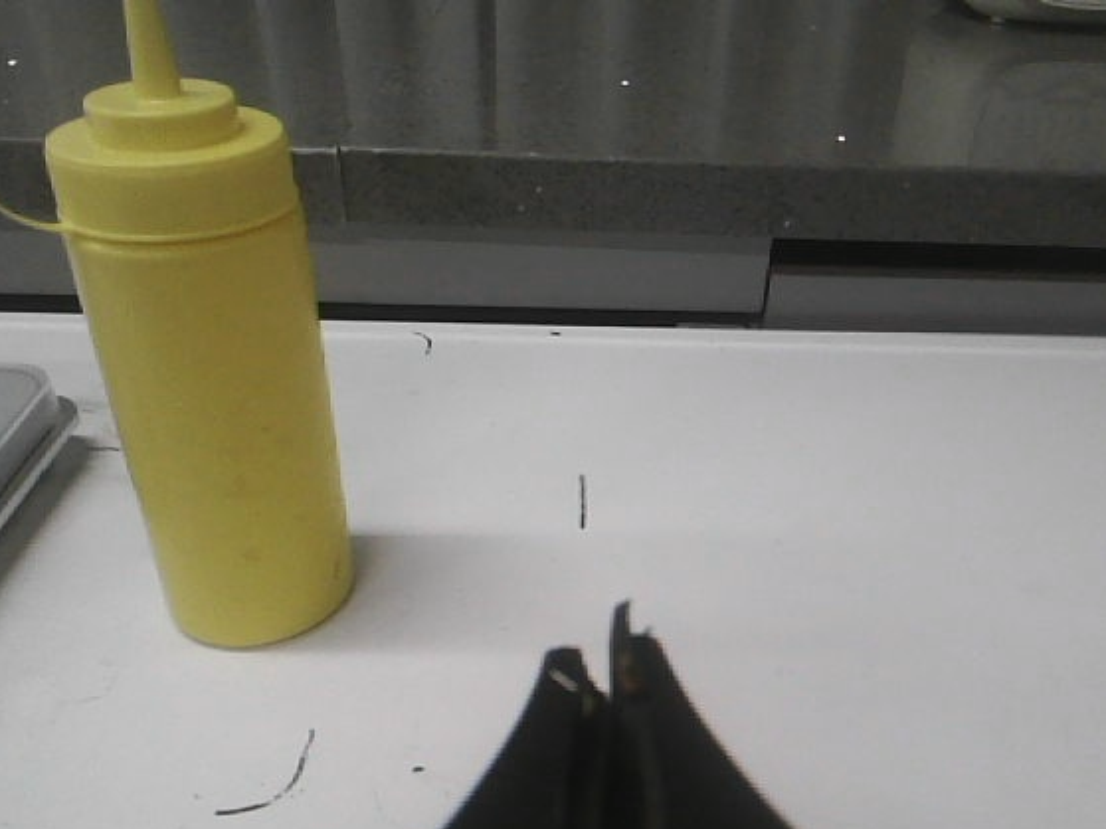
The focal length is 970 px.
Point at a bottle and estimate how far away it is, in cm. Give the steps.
Location: (173, 179)
Edges: (94, 343), (313, 296)
Size in pixels = √((313 − 94)² + (343 − 296)²) = 224 px
Real size ≈ 5.9 cm
Distance = focal length × real size / size in pixels = 970 × 5.9 / 224 = 25.5 cm
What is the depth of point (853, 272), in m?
0.537
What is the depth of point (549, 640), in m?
0.336
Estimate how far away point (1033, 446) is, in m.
0.452
